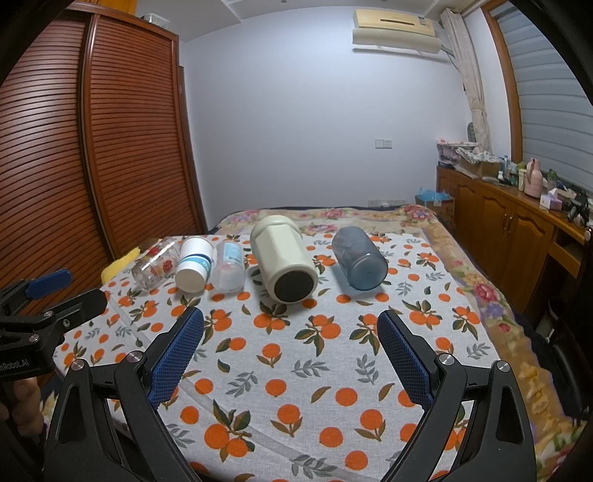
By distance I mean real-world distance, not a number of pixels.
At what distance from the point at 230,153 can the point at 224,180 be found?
0.982 feet

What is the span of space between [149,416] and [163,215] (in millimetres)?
1242

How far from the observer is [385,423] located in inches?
5.59

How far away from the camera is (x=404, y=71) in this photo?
5.267 feet

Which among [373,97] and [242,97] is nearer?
[373,97]

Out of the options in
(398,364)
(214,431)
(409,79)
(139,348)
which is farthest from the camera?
(409,79)

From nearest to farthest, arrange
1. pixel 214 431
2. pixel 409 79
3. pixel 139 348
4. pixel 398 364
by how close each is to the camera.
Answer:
pixel 398 364 → pixel 214 431 → pixel 139 348 → pixel 409 79

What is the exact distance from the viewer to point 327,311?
29.2 cm

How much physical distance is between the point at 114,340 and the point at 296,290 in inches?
11.25

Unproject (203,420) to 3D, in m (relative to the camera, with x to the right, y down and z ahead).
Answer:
(-0.087, 0.168, 0.152)

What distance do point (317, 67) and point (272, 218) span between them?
83.90 inches

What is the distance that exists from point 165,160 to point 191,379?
1.227 m

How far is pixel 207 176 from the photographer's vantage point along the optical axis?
2331mm

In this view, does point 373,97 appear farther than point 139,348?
Yes

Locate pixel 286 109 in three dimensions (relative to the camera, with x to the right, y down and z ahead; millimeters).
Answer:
(-87, -1268, 1949)

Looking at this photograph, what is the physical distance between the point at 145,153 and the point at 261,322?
1.093 meters

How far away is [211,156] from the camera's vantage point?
87.67 inches

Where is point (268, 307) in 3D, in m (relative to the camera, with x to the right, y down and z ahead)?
(-0.038, 0.092, 0.307)

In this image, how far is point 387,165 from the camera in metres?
2.056

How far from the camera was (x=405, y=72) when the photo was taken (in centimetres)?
160.6

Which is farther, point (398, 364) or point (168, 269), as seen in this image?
point (168, 269)

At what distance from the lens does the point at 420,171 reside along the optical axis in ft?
6.626

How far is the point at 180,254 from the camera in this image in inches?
14.11
